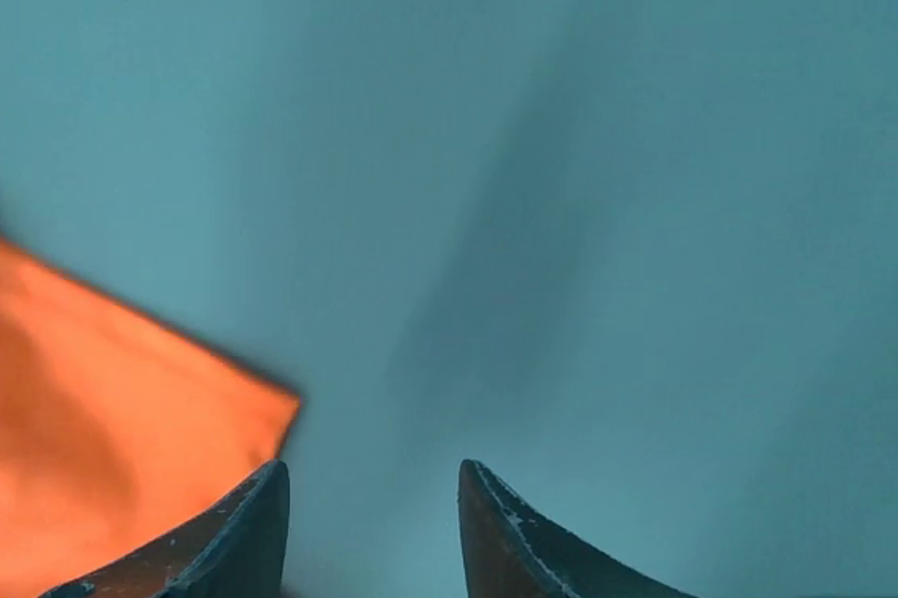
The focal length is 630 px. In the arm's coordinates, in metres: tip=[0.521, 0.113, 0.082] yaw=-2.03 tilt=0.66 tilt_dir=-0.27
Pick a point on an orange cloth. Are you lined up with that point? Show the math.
Orange cloth: at (58, 430)
Going straight down, the gripper lands at: (401, 408)
Gap right in the picture ≈ -0.111 m
Gap up in the picture ≈ -0.007 m
Picture right, in the arm's axes = (cos(yaw), sin(yaw)) = (cos(-2.03), sin(-2.03)) = (-0.443, -0.896)
Picture up, in the arm's axes = (-sin(yaw), cos(yaw)) = (0.896, -0.443)
Move = gap right × picture right + gap up × picture up = -0.111 × (-0.443, -0.896) + (-0.007) × (0.896, -0.443) = (0.043, 0.103) m
New position = tip + move = (0.521, 0.113) + (0.043, 0.103) = (0.564, 0.216) m
Length of the move = √(0.043² + 0.103²) = 0.112 m
Lined up (within 0.02 m)? 0.112 ≥ 0.02, so no
